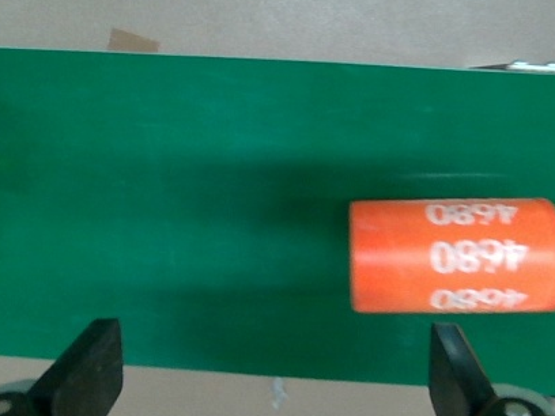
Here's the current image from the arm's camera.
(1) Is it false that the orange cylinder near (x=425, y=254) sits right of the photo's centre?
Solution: No.
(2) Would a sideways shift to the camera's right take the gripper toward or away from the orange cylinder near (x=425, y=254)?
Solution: Toward.
